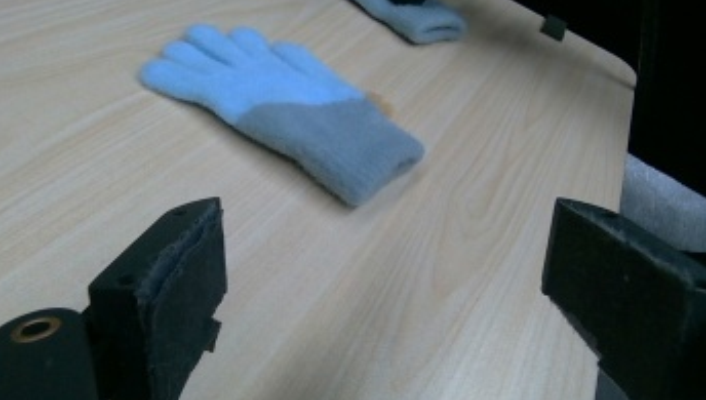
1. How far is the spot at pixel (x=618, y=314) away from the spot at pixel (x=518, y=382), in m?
0.096 meters
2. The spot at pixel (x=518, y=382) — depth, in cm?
16.0 centimeters
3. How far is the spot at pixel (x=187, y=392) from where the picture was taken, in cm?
12.7 centimeters
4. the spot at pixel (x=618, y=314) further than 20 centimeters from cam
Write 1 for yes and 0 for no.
0
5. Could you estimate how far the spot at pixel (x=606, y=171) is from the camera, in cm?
27.1 centimeters
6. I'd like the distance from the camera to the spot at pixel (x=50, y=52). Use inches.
7.8 inches
